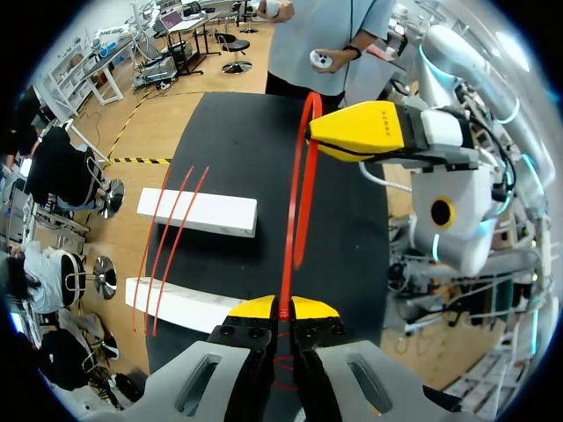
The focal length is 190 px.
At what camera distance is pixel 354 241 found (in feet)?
1.606

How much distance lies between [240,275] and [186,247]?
0.514 feet

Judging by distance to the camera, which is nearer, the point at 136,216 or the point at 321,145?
the point at 321,145

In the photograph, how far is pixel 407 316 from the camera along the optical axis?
0.861m

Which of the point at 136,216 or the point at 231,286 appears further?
the point at 136,216

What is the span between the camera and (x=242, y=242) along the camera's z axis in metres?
0.450

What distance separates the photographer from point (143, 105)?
1.437 meters

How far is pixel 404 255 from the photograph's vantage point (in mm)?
1010

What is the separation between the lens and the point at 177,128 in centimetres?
139.3

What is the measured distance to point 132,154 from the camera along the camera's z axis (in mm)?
1270

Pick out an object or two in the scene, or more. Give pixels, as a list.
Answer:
- red tape (305, 202)

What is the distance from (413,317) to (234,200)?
3.958ft

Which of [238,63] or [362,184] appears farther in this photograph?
[238,63]

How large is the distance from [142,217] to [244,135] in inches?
47.65

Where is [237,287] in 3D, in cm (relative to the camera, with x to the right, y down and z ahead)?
(-11.8, 16.9, 42.0)

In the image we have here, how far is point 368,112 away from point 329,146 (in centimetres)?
3.1

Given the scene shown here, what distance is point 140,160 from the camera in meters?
1.268

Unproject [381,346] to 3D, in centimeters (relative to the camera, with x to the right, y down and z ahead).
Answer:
(78.4, 106.4, 110.4)
